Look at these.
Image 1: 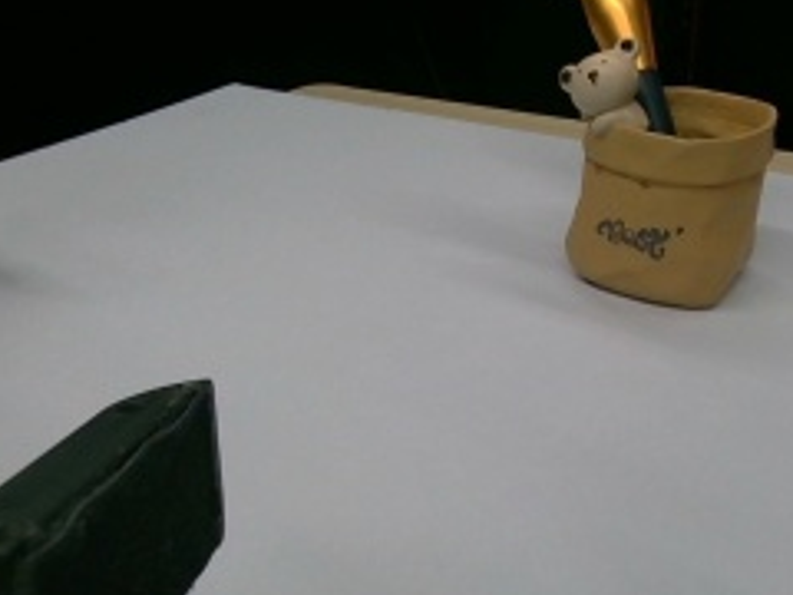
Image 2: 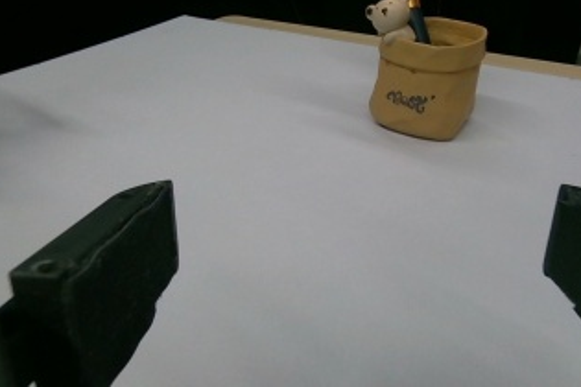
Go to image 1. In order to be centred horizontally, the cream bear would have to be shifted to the left.
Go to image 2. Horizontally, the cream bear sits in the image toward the right.
